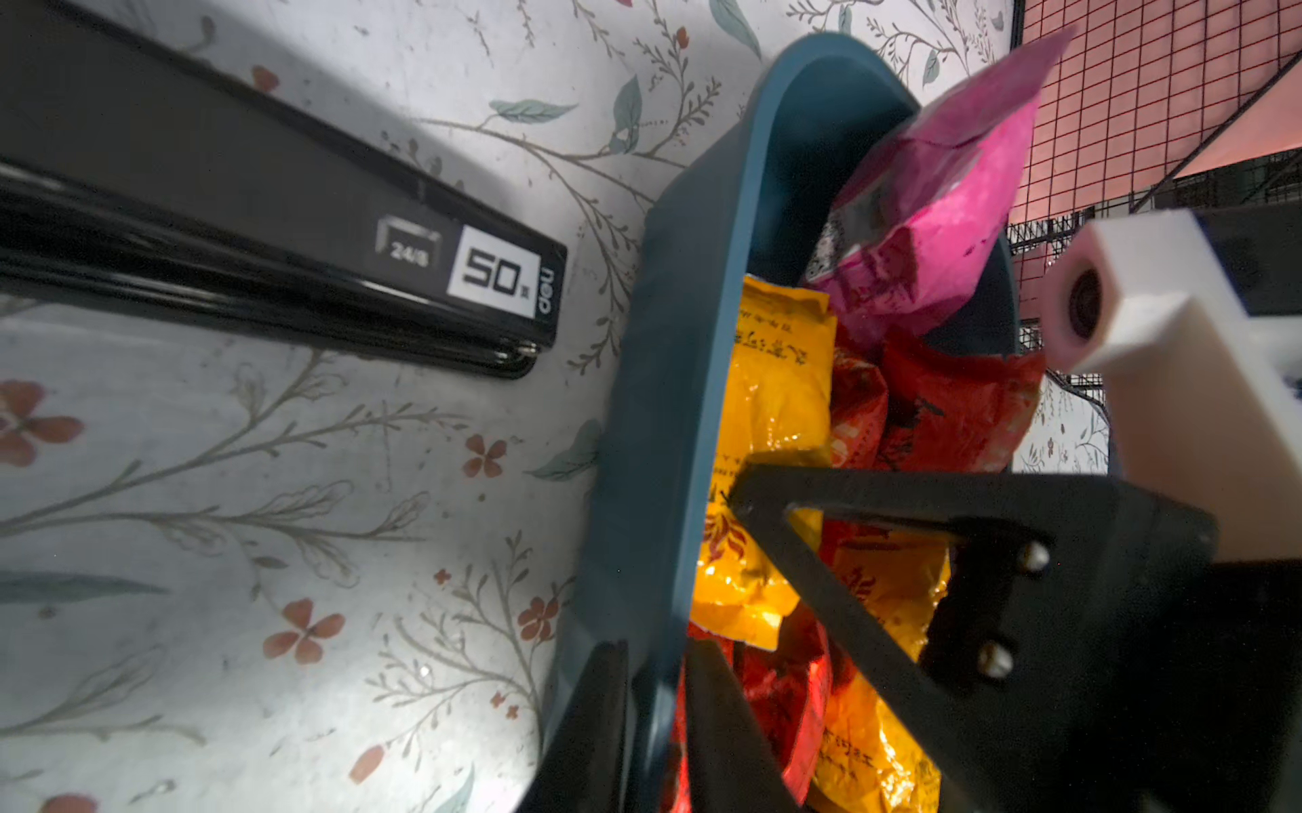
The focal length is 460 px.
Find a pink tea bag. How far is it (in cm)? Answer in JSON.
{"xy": [924, 201], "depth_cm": 12.0}
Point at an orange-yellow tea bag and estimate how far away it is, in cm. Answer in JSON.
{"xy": [775, 427], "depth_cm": 13.3}
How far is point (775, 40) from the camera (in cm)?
20.1
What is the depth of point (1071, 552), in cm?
8.5
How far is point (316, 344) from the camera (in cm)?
10.7
